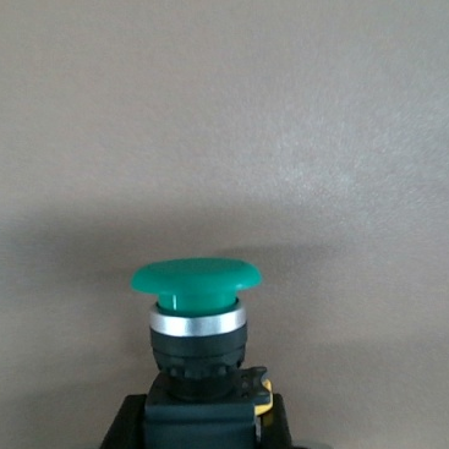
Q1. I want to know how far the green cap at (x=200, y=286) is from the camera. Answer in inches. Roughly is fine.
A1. ~5 inches

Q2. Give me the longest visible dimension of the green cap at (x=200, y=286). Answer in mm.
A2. ~37 millimetres

